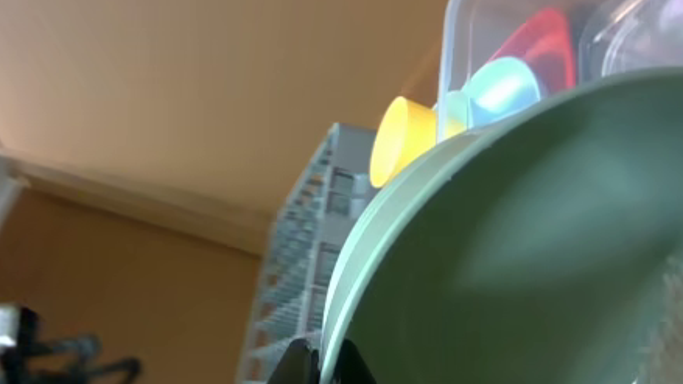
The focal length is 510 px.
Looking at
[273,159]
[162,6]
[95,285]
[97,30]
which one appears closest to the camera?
[162,6]

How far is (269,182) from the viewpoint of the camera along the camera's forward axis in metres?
1.102

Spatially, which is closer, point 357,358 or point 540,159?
point 357,358

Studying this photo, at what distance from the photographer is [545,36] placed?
33.4 centimetres

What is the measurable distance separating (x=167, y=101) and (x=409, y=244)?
84.4 cm

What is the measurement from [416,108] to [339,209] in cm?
22.6

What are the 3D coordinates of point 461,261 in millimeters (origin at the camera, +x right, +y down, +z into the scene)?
(29, 17, 126)

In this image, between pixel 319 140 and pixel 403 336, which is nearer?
pixel 403 336

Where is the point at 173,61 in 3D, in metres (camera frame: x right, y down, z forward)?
(-0.262, -0.204, 0.772)

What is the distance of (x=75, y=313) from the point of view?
1123 mm

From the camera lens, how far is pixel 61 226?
1189mm

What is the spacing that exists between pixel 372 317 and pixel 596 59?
11.01 inches

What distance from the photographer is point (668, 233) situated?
129 mm

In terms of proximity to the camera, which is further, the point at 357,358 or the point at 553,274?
the point at 553,274

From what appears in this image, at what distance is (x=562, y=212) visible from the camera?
125mm

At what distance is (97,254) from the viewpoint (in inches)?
46.79

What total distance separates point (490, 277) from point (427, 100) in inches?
21.10

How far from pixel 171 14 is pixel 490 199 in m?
0.670

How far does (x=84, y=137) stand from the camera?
1.040 meters

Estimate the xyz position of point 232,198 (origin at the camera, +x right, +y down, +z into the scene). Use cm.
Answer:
(-26.0, 1.4, 119.5)

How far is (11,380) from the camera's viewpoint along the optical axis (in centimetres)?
40.4

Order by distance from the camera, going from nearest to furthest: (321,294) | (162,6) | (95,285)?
(321,294)
(162,6)
(95,285)

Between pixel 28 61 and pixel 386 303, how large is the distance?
3.023 feet
